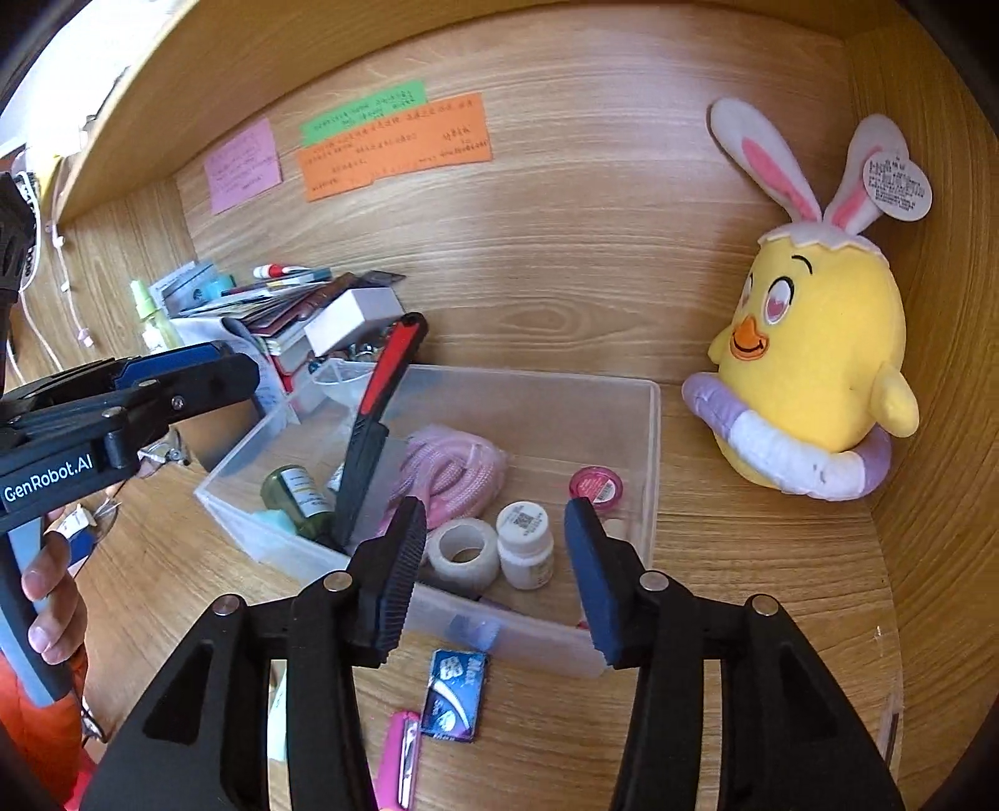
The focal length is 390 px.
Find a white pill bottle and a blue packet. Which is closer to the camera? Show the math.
White pill bottle: pixel (526, 543), depth ≈ 17.6 cm
Blue packet: pixel (454, 693), depth ≈ 15.4 cm
Compare the depths: 15.4 < 17.6
Answer: blue packet
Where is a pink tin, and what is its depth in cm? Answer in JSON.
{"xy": [597, 484], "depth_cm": 24.2}
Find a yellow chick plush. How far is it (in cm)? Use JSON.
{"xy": [818, 375], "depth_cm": 14.7}
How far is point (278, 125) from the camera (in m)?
0.28
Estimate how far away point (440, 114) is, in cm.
25.3
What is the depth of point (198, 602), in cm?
20.6
